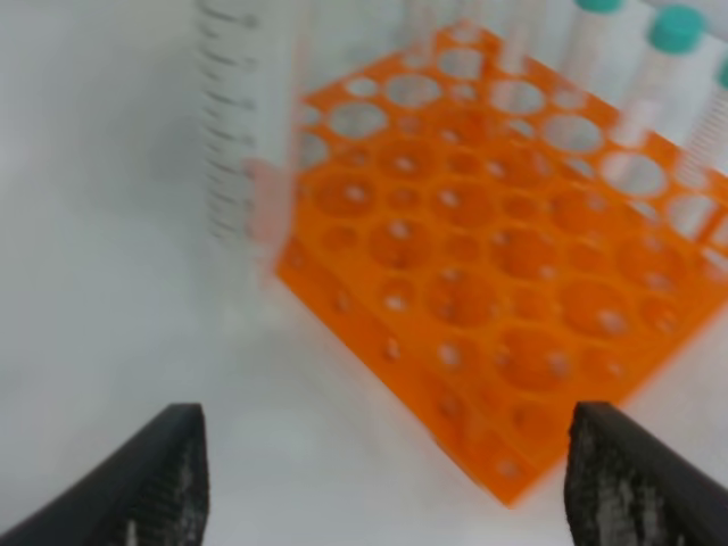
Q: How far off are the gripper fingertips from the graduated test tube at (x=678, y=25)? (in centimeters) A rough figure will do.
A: 24
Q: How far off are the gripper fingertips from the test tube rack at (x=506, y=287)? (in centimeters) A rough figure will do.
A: 18
